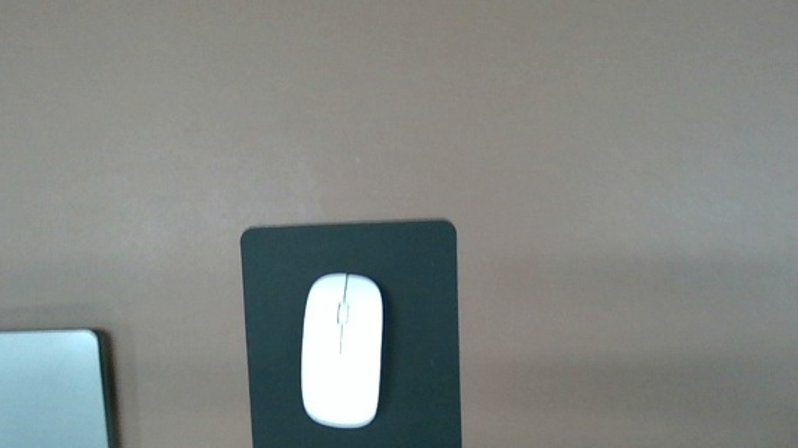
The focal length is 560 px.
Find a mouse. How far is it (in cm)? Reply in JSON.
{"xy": [342, 352], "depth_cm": 40.1}
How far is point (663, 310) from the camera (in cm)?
40.5
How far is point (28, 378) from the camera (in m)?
0.443
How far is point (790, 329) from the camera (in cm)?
39.9
